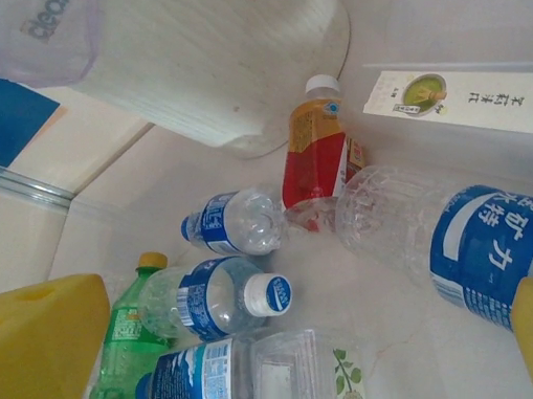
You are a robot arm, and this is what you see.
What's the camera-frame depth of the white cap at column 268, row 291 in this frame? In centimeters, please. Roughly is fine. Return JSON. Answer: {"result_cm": 29}
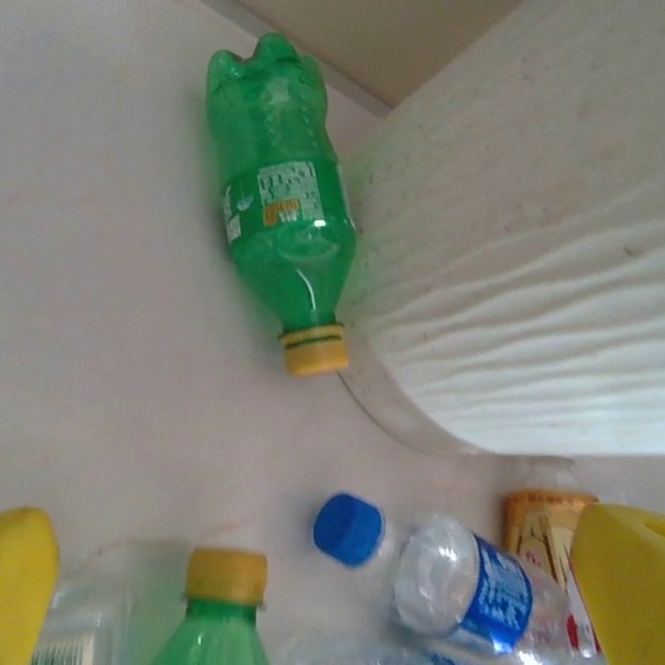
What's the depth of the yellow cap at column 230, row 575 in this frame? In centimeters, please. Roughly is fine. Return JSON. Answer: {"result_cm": 19}
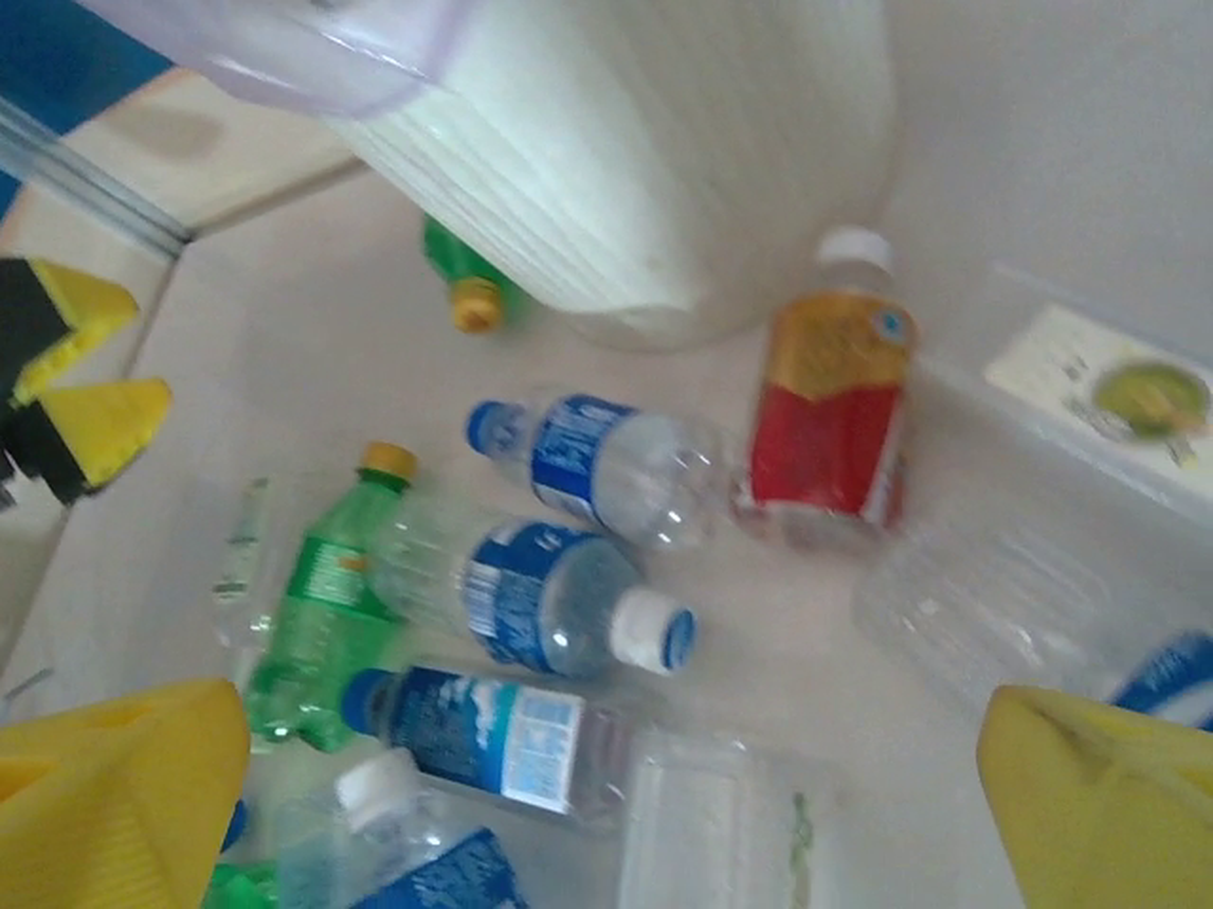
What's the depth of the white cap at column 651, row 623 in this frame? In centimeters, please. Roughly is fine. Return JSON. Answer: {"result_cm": 28}
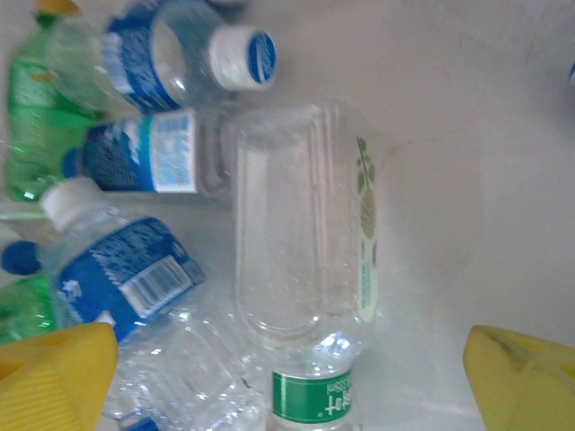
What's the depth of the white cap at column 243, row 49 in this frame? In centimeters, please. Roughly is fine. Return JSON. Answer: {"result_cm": 17}
